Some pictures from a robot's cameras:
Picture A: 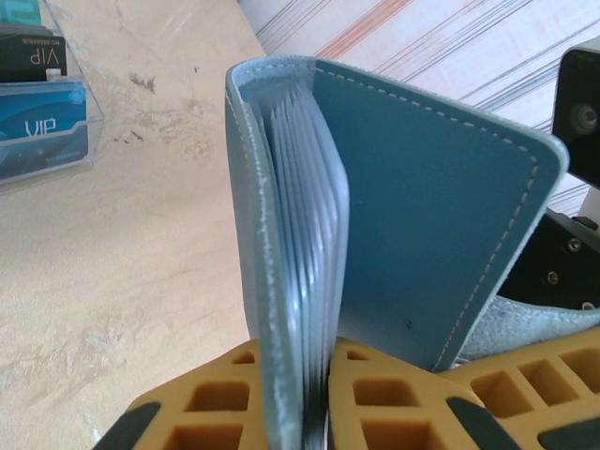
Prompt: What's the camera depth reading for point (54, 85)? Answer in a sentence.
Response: Its depth is about 249mm.

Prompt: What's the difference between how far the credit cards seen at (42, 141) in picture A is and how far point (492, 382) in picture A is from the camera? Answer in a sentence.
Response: The gap is 160mm.

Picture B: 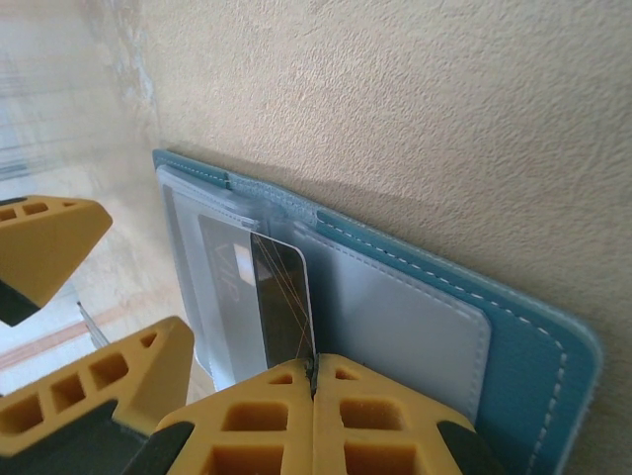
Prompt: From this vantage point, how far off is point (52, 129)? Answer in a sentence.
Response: Its depth is about 325mm.

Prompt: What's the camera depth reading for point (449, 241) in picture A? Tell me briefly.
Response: 80mm or so.

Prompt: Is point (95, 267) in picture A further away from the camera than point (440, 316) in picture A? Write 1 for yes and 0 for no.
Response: 1

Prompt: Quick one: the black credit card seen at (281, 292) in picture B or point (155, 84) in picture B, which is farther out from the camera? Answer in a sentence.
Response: Point (155, 84) in picture B lies farther out.

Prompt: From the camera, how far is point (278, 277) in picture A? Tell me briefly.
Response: Somewhere near 62mm.

